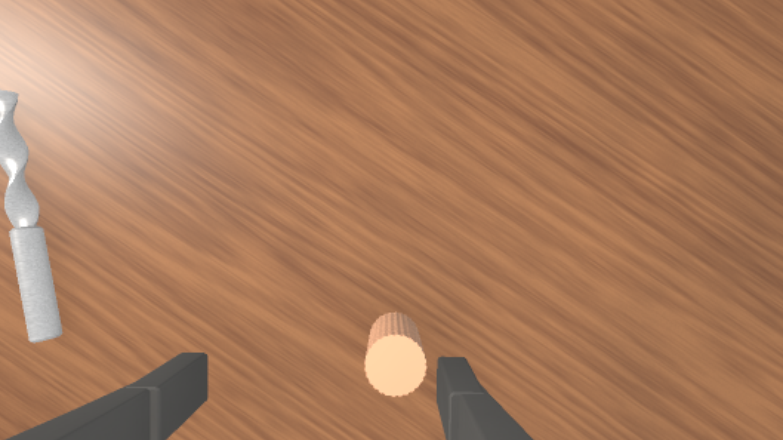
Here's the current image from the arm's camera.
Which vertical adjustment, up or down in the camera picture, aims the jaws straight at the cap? up
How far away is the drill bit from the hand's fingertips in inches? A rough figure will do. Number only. 5
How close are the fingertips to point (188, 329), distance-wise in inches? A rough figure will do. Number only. 2
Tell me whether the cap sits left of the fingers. no
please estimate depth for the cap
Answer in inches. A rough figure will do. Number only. 4
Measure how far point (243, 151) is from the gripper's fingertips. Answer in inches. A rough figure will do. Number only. 3
